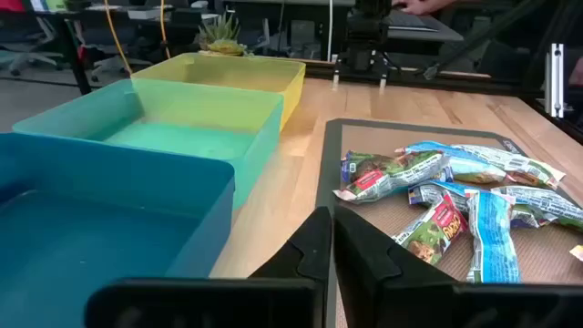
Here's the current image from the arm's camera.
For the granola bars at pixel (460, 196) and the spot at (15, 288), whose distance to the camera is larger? The granola bars at pixel (460, 196), it's more distant.
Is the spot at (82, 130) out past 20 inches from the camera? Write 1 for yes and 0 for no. 0
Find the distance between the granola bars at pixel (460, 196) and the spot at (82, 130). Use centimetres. The distance is about 46.1 centimetres.
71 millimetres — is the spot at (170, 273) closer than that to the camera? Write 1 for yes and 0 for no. 0
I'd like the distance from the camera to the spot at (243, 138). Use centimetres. Close to 43.7 centimetres.
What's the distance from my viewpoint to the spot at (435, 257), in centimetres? Roughly 24.5 centimetres from the viewpoint.
